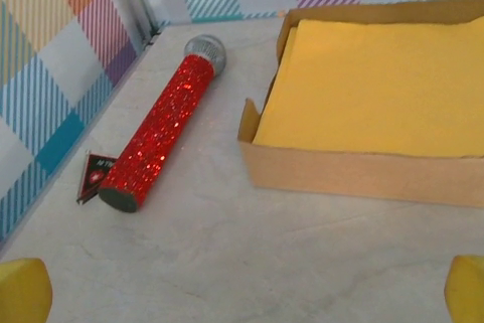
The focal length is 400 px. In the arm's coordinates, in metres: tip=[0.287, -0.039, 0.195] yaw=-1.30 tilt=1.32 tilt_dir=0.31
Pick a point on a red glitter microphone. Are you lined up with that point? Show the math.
Red glitter microphone: pixel (159, 134)
Where the gripper would land if lowered straight down: below the image
Offset right in the image ≈ -0.106 m
Offset up in the image ≈ 0.235 m
Image right, in the arm's axes = (cos(yaw), sin(yaw)) = (cos(-1.30), sin(-1.30)) = (0.267, -0.964)
Image up, in the arm's axes = (-sin(yaw), cos(yaw)) = (0.964, 0.267)
Move = offset right × image right + offset up × image up = -0.106 × (0.267, -0.964) + 0.235 × (0.964, 0.267) = (0.198, 0.165) m
New position = tip + move = (0.287, -0.039) + (0.198, 0.165) = (0.485, 0.126) m
Length of the move = √(0.198² + 0.165²) = 0.258 m
Lined up (within 0.02 m)? 0.258 ≥ 0.02, so no
